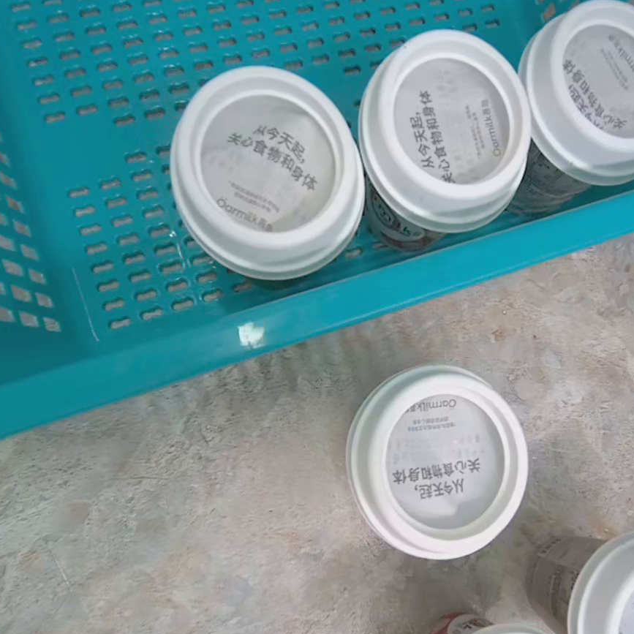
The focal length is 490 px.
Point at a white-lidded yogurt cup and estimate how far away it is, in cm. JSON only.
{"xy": [265, 156], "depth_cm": 18.4}
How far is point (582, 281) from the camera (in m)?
0.281
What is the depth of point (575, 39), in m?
0.204
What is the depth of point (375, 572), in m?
0.248
